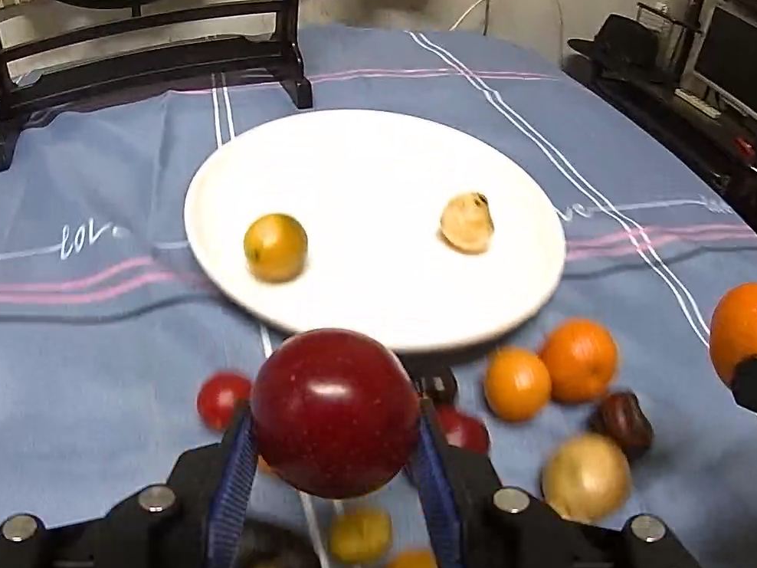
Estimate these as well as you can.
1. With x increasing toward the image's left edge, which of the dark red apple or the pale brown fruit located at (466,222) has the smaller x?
The pale brown fruit
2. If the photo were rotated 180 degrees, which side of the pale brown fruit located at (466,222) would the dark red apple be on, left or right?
Right
